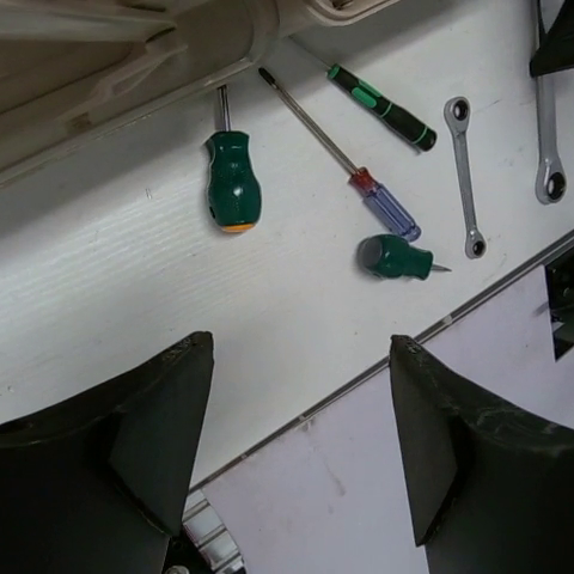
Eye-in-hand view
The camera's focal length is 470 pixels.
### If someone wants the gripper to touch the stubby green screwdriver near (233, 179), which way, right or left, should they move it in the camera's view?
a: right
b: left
b

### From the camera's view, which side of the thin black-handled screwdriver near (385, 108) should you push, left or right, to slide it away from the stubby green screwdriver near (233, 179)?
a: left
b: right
a

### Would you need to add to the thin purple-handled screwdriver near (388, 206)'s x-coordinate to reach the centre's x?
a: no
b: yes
a

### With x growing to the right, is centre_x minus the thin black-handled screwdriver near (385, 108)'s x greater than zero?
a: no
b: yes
a

